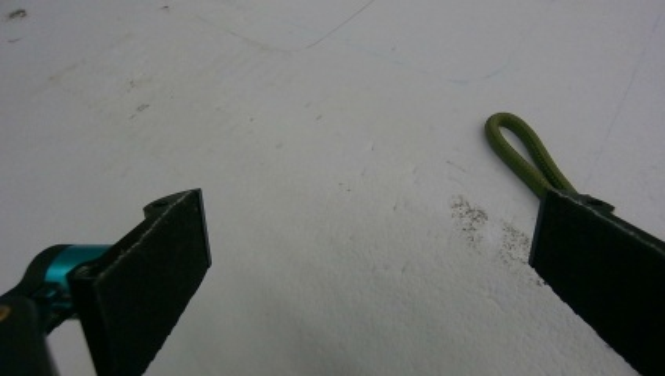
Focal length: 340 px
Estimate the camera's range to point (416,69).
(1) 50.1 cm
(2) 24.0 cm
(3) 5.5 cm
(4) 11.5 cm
(2) 24.0 cm
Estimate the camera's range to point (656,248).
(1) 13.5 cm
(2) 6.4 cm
(2) 6.4 cm
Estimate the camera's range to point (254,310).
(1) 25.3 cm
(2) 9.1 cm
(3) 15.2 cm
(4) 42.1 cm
(3) 15.2 cm
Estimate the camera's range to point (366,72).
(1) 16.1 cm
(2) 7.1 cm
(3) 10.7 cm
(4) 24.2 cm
(4) 24.2 cm
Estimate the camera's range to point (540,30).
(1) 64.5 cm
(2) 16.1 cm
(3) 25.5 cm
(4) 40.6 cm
(3) 25.5 cm
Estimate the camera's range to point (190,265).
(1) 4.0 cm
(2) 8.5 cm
(2) 8.5 cm
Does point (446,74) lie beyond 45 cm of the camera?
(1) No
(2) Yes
(1) No
